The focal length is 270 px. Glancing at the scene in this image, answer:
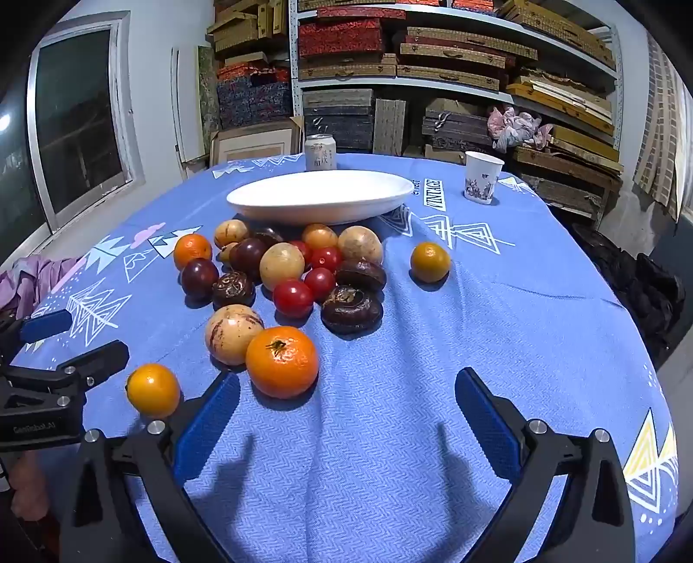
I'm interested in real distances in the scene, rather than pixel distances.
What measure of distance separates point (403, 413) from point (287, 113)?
66.39 inches

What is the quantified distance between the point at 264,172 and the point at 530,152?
1234 millimetres

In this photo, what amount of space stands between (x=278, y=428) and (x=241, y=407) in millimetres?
30

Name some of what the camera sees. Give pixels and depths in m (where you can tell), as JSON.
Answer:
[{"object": "green stem scar", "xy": [277, 347], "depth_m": 0.144}, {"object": "blue patterned tablecloth", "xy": [390, 390], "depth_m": 0.159}, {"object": "pale speckled round fruit", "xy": [232, 327], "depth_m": 0.164}, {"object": "white oval ceramic dish", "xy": [321, 195]}, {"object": "silver drink can", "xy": [321, 152], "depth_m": 0.479}]

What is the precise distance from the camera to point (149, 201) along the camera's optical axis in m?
1.14

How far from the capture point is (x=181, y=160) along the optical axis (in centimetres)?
125.2

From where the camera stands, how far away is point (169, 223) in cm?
39.2

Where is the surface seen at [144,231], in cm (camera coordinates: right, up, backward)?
(-37.6, 11.8, -37.9)

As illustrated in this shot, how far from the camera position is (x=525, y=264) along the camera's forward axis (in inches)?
10.38

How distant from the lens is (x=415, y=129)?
1273 millimetres

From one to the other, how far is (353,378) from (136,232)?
49.0 centimetres

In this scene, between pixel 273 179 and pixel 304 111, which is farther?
pixel 304 111

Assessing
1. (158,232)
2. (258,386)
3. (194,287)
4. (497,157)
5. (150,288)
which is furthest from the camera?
(497,157)

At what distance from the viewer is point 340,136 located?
131.7 centimetres

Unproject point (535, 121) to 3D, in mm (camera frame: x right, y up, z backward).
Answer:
(995, 923, -913)

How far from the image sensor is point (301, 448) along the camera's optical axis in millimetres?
131

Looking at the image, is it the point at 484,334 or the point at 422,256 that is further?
the point at 422,256

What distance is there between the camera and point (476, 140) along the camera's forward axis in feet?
3.64
